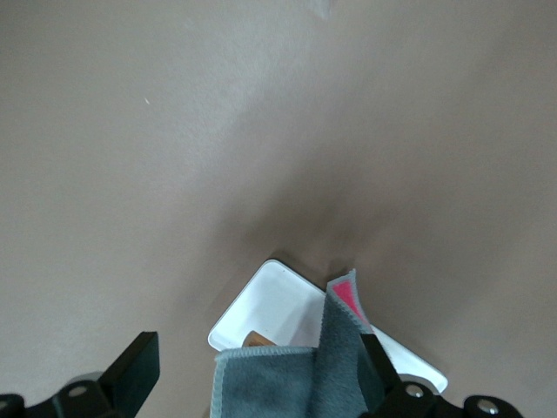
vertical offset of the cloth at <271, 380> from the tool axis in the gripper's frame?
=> It's 4.8 centimetres down.
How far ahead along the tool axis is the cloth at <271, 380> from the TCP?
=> About 4.4 centimetres along the axis.
